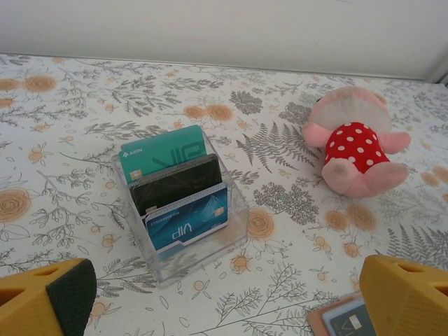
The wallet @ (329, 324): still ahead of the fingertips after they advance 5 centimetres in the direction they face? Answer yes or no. yes
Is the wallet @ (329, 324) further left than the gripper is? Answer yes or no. no
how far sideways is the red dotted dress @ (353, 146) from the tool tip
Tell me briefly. 16.5 centimetres to the right or so.
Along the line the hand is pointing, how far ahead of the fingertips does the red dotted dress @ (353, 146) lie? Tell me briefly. Estimated 26.2 centimetres.
